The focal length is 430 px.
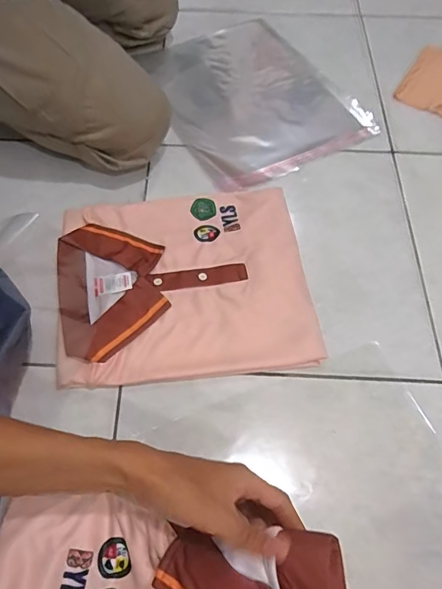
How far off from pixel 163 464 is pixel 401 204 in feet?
1.753

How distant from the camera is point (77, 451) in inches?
12.95

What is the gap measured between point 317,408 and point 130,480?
268 mm

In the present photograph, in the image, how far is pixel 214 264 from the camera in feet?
1.985

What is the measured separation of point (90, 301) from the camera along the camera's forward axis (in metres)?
0.552

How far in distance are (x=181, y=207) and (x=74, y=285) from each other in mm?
208

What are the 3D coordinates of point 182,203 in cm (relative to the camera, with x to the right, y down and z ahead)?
(-6.1, -13.7, 67.1)

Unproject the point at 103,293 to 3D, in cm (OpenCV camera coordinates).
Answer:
(-15.7, 0.0, 56.4)

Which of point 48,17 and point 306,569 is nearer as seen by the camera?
point 306,569

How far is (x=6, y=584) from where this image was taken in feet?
1.171

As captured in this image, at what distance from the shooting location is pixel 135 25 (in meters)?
0.773

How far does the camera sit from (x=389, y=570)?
442mm

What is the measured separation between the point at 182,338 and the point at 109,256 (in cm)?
16.1

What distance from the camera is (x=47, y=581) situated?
36.9 cm

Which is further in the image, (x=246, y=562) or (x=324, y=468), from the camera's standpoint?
(x=324, y=468)

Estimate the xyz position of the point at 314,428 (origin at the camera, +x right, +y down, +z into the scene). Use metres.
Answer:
(0.109, 0.160, 0.512)

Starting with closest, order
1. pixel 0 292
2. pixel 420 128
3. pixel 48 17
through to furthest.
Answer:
pixel 0 292 < pixel 48 17 < pixel 420 128

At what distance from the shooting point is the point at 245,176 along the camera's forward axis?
704mm

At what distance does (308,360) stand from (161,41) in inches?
27.21

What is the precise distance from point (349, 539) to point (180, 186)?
1.734ft

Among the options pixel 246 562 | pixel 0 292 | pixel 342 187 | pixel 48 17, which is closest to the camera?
pixel 246 562

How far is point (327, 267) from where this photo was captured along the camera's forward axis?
627mm
